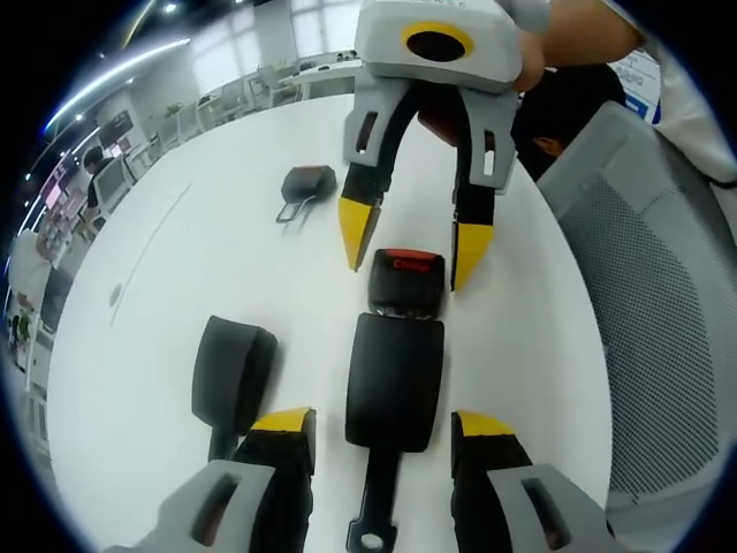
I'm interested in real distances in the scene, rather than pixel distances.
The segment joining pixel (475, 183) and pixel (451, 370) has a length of 11.6cm.
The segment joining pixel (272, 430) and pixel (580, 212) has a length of 35.7cm.
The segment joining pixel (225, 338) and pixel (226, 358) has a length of 1.4cm.
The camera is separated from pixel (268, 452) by 6.8cm.
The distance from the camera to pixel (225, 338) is 13.7cm.
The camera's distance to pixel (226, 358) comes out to 13.1cm.
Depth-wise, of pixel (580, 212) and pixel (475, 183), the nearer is pixel (475, 183).
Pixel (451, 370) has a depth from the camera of 14.9cm.
